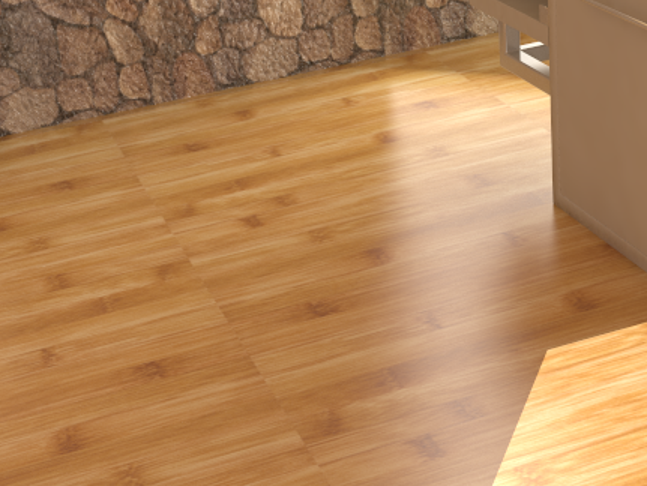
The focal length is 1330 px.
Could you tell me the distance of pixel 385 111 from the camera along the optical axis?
3.00 metres

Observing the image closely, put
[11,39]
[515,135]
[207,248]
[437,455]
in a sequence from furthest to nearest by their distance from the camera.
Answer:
[11,39] > [515,135] > [207,248] > [437,455]

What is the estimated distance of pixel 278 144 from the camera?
2.89 meters

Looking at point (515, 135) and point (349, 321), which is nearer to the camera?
point (349, 321)

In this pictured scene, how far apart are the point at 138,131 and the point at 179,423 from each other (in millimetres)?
1247

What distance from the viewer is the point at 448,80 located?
3.15m

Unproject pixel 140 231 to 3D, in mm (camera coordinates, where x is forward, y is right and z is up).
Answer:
(2550, -351, 22)

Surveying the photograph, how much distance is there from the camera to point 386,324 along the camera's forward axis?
2137mm

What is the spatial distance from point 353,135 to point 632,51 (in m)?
0.91

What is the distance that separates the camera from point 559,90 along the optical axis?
7.71ft

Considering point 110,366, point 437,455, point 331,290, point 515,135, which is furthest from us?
point 515,135

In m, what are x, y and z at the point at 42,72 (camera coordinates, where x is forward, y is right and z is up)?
(3.05, -0.64, 0.39)

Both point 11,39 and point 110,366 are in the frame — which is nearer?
point 110,366

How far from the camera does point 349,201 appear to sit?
2.58 m

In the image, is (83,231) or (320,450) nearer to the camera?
(320,450)

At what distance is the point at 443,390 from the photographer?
195 centimetres

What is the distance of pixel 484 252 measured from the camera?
233 centimetres

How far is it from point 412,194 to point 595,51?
52 cm

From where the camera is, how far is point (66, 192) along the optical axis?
276cm

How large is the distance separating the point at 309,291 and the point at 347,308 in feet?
0.31

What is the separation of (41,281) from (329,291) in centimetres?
54

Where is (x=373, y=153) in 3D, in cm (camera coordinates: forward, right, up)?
(279, 10, 19)

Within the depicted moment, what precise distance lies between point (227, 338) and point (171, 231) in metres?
0.45
